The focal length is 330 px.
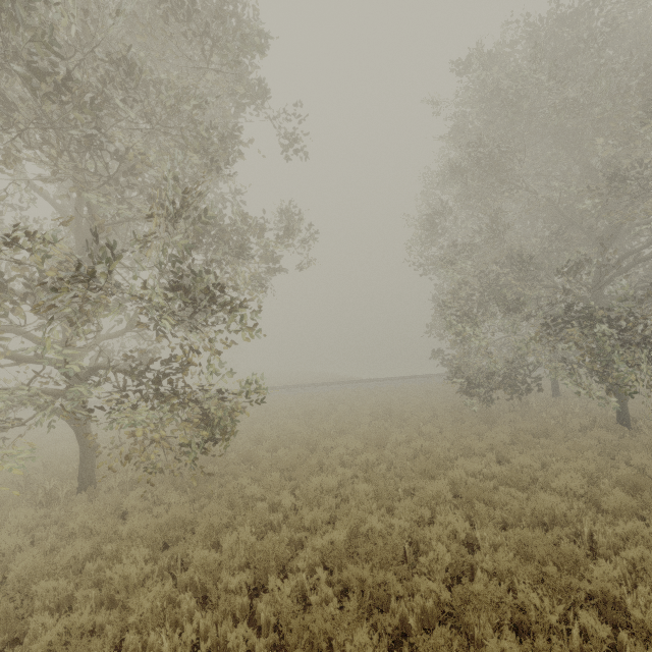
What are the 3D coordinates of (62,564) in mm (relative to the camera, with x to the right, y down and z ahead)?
(-4642, 4211, 5746)

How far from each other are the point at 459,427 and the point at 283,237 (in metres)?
10.2

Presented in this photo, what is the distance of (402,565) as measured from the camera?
17.3 ft

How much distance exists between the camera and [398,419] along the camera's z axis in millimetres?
15859

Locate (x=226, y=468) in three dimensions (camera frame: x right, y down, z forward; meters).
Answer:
(-3.05, 4.36, 10.01)

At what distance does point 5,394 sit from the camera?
21.5 ft

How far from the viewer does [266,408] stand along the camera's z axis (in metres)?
21.9

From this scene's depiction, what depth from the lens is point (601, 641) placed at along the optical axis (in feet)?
13.6

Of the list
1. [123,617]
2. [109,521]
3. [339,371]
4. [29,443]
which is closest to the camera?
[123,617]

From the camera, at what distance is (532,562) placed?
16.4 feet

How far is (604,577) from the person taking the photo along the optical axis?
4.70 m

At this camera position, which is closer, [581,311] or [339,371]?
[581,311]

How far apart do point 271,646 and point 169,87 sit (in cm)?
914

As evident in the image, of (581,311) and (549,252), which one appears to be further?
(549,252)

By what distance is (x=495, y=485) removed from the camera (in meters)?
8.37

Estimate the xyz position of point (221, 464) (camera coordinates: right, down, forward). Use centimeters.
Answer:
(-324, 428, 1012)

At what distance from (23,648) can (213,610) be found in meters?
2.43

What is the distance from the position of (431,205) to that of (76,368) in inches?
794

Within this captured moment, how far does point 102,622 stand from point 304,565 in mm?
3037

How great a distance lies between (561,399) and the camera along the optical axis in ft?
54.9

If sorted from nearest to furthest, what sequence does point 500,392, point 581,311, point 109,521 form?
point 109,521 < point 581,311 < point 500,392

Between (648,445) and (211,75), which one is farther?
(648,445)

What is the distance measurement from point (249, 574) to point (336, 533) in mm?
1575
